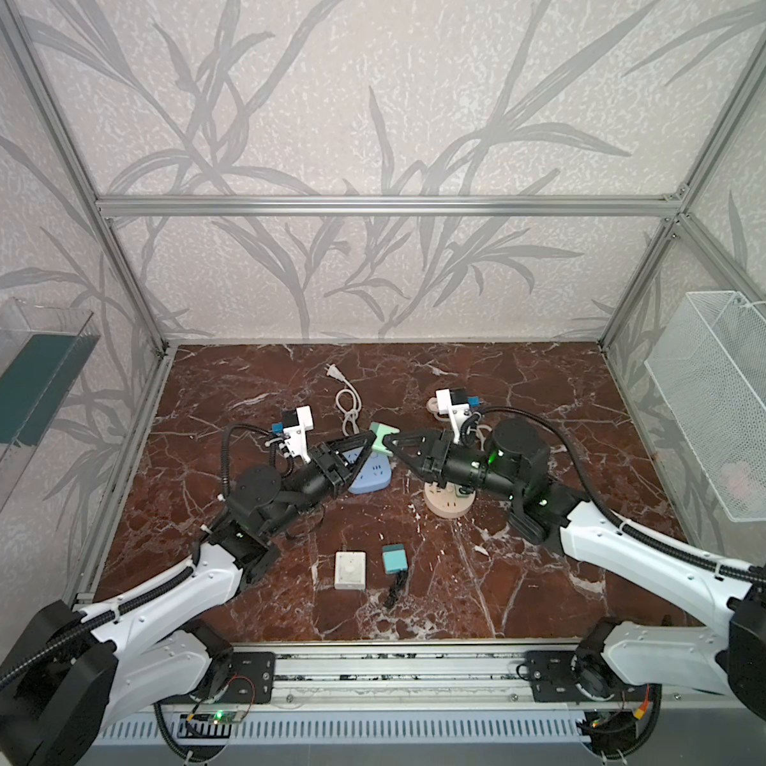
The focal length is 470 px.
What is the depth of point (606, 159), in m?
0.93
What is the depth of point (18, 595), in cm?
77.7
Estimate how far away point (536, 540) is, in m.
0.59
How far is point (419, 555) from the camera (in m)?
0.88
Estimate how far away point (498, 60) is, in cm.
79.3
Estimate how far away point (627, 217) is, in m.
1.02
